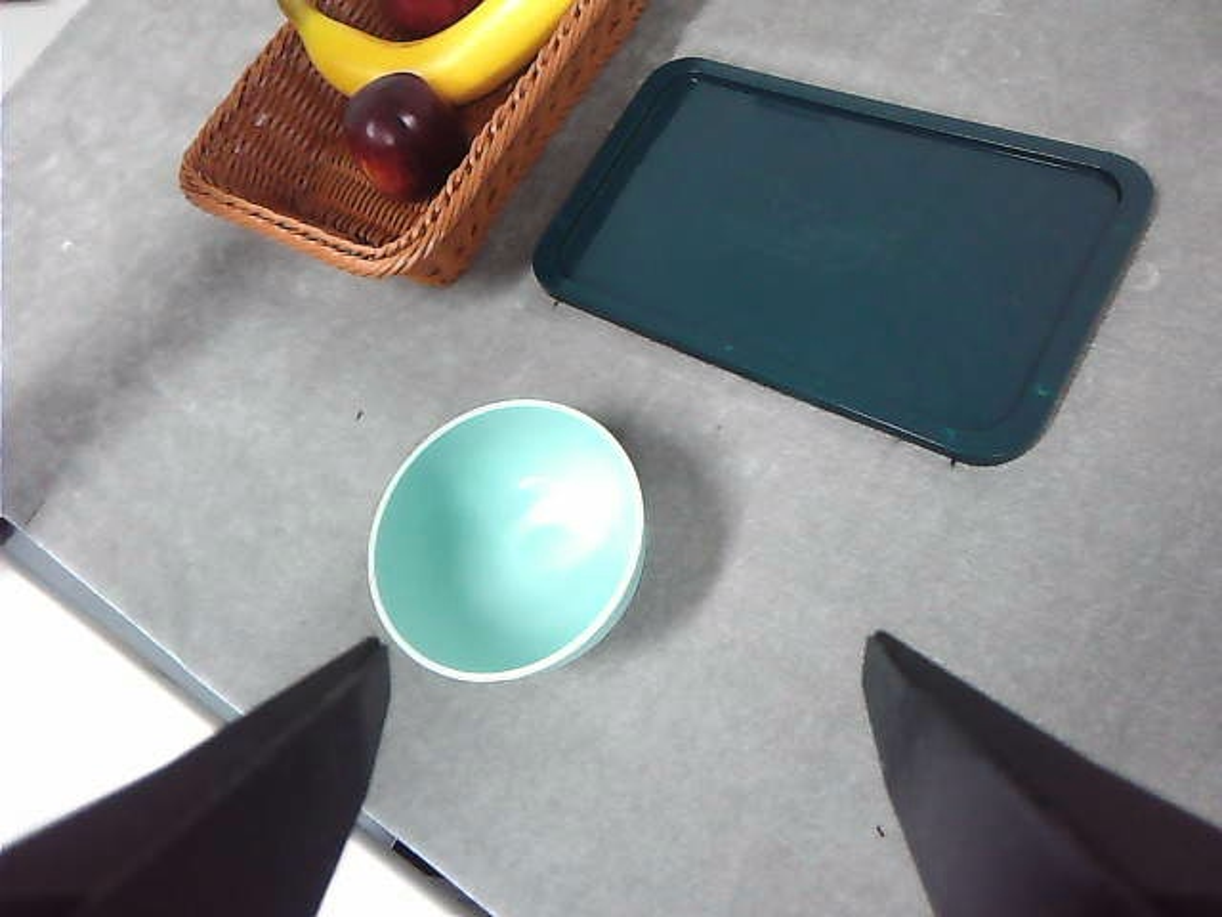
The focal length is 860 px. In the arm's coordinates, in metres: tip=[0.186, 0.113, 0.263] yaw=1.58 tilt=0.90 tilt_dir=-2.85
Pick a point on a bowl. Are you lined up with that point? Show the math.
Bowl: pixel (506, 539)
Spot straight below the gripper: (824, 817)
Offset right in the image ≈ -0.134 m
Offset up in the image ≈ 0.119 m
Image right, in the arm's axes = (cos(yaw), sin(yaw)) = (cos(1.58), sin(1.58)) = (-0.009, 1.000)
Image up, in the arm's axes = (-sin(yaw), cos(yaw)) = (-1.000, -0.009)
Move = offset right × image right + offset up × image up = -0.134 × (-0.009, 1.000) + 0.119 × (-1.000, -0.009) = (-0.118, -0.135) m
New position = tip + move = (0.186, 0.113) + (-0.118, -0.135) = (0.068, -0.022) m
Length of the move = √((-0.118)² + (-0.135)²) = 0.179 m
Lined up (within 0.02 m)? 0.179 ≥ 0.02, so no
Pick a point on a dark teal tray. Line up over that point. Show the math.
Dark teal tray: pixel (905, 268)
Spot straight below the gripper: (824, 817)
Offset right in the image ≈ 0.060 m
Offset up in the image ≈ 0.235 m
Image right, in the arm's axes = (cos(yaw), sin(yaw)) = (cos(1.58), sin(1.58)) = (-0.009, 1.000)
Image up, in the arm's axes = (-sin(yaw), cos(yaw)) = (-1.000, -0.009)
Move = offset right × image right + offset up × image up = 0.060 × (-0.009, 1.000) + 0.235 × (-1.000, -0.009) = (-0.236, 0.058) m
New position = tip + move = (0.186, 0.113) + (-0.236, 0.058) = (-0.050, 0.171) m
Length of the move = √((-0.236)² + 0.058²) = 0.243 m
Lined up before the move (within 0.02 m)? 0.243 ≥ 0.02, so no
